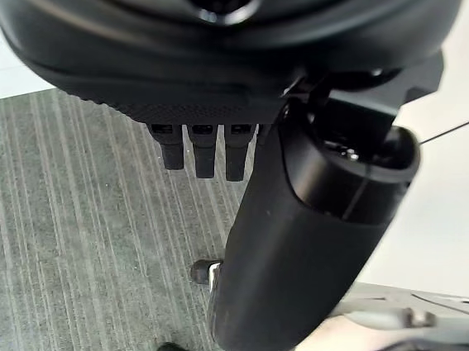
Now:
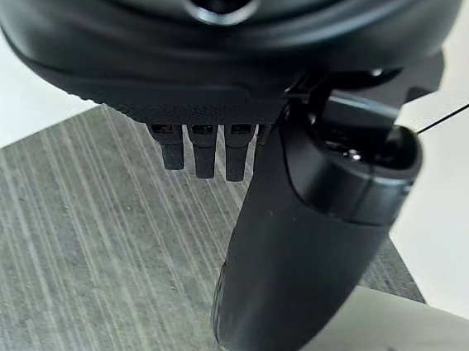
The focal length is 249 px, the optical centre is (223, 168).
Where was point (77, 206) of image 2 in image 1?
[55, 174]
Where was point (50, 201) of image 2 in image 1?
[28, 164]
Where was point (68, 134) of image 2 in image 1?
[58, 102]
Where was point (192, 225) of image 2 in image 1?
[165, 212]
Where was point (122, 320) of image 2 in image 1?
[80, 291]
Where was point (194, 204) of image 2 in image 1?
[171, 193]
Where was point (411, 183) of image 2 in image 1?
on the gripper
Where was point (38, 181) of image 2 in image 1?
[19, 142]
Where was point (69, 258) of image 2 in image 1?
[37, 223]
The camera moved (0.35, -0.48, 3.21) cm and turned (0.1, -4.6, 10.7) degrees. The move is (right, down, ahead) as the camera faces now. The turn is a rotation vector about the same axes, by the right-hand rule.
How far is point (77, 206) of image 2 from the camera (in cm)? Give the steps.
Same point in image 1: (55, 174)
Lens distortion: small
Corrected for the turn = (55, 174) rotated by (-0.1, 4.6, -10.7) degrees = (86, 202)
Shift in x = 86 - 77 = 9 px, too small to triangulate
Estimated depth ≈ 56.7 cm
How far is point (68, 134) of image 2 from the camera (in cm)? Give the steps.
Same point in image 1: (58, 102)
Lens distortion: small
Corrected for the turn = (58, 102) rotated by (-0.1, 4.6, -10.7) degrees = (77, 134)
Shift in x = 77 - 68 = 9 px, too small to triangulate
Estimated depth ≈ 60.4 cm
